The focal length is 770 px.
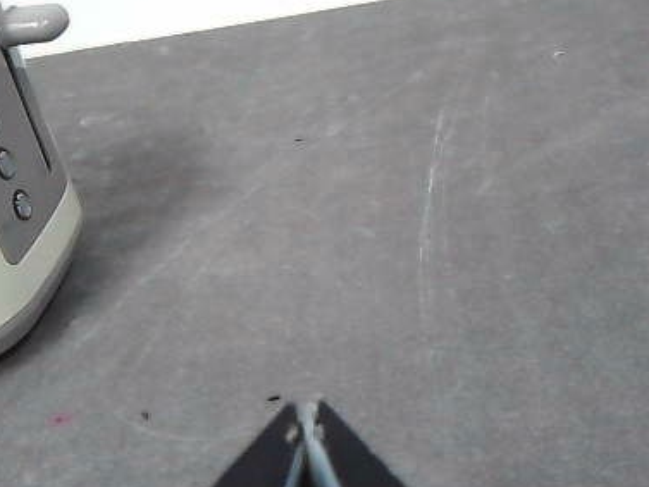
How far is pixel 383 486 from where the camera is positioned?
0.320ft

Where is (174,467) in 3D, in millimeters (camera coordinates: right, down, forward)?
(-56, 84, 286)

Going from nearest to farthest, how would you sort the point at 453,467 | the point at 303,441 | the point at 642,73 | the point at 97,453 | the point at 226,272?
the point at 303,441 < the point at 453,467 < the point at 97,453 < the point at 226,272 < the point at 642,73

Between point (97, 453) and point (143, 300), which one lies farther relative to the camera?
point (143, 300)

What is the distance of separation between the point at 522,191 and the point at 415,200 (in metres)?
0.056

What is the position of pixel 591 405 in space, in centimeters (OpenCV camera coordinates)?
(9.6, 5.8, 28.1)

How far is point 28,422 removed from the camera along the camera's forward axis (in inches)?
12.52

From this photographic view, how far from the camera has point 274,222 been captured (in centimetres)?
42.7

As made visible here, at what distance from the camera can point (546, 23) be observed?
24.58 inches

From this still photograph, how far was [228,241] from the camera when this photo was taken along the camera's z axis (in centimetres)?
41.7

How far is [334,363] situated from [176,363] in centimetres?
7.1

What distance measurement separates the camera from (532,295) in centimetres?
33.8

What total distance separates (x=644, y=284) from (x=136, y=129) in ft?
1.241

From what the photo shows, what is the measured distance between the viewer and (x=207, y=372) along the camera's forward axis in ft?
1.078

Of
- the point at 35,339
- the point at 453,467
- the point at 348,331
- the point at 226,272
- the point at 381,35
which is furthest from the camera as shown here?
the point at 381,35

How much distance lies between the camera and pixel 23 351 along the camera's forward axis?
0.360 meters

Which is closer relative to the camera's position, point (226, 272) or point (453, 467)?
point (453, 467)

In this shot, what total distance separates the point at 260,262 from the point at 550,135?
0.191 metres

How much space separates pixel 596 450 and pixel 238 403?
0.442ft

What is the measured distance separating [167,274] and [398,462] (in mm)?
178

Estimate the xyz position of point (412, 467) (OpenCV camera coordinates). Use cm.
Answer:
(3.1, 7.8, 26.9)

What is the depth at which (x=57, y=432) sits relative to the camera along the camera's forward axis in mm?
310
